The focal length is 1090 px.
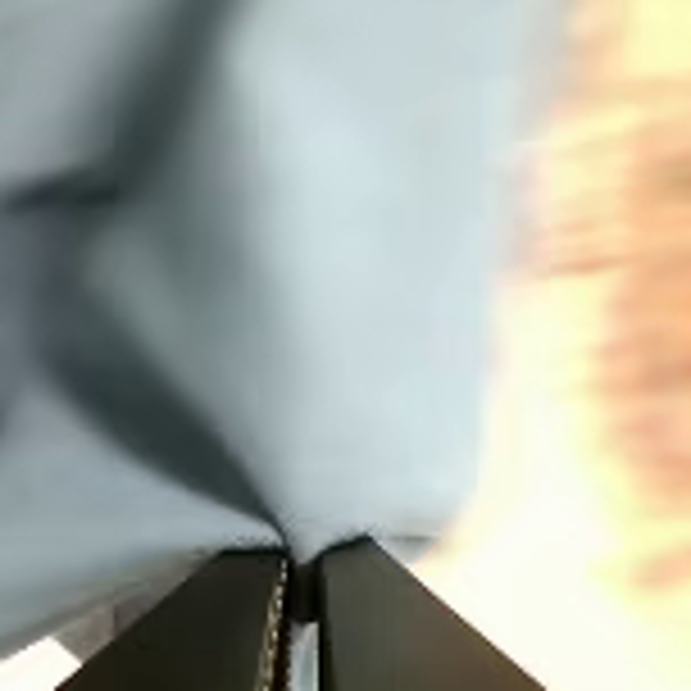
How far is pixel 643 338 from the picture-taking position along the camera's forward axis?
34.0cm

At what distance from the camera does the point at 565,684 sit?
330 mm

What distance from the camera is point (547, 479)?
1.070 feet

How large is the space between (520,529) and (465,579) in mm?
23

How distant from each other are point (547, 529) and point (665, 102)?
0.136 m

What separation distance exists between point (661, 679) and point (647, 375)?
9.6 centimetres

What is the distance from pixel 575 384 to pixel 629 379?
0.020 meters

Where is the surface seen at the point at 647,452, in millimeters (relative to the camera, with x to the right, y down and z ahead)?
(93, 33, 341)

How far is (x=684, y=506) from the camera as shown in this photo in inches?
13.67

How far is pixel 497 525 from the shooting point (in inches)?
12.57

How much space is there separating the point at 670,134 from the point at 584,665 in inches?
6.50

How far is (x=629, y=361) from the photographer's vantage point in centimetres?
33.8

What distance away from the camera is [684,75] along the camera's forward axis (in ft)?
1.129

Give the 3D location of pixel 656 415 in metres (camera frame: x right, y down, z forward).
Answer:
(0.096, 0.022, 0.343)

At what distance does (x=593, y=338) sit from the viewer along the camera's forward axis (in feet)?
1.090

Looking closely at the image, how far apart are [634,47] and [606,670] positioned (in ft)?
0.622

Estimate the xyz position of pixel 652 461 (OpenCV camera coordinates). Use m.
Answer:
(0.095, 0.036, 0.342)

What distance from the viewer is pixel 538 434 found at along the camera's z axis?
1.065 feet
